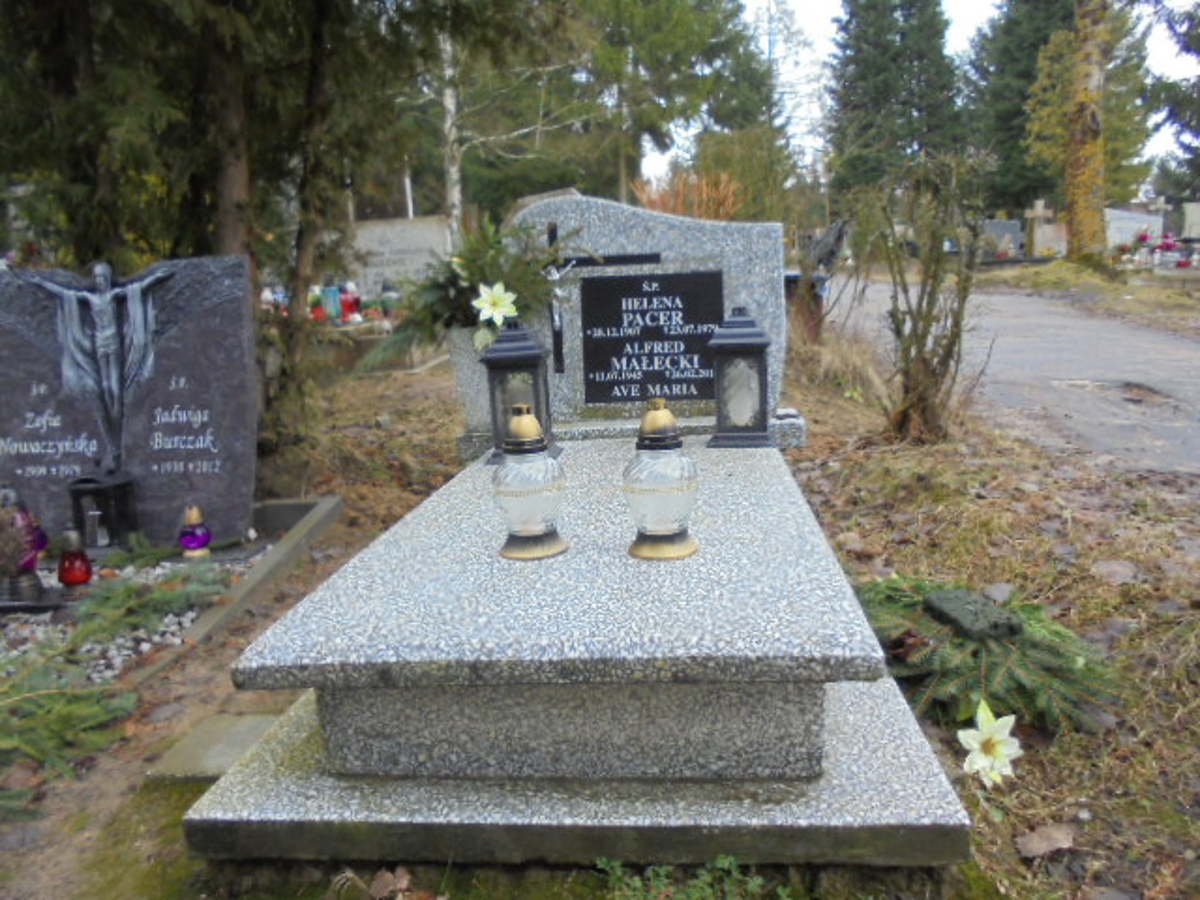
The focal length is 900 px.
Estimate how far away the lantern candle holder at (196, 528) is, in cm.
254.5
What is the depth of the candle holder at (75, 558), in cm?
233.2
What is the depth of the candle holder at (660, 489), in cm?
154.7
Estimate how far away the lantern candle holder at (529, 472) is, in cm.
160.0
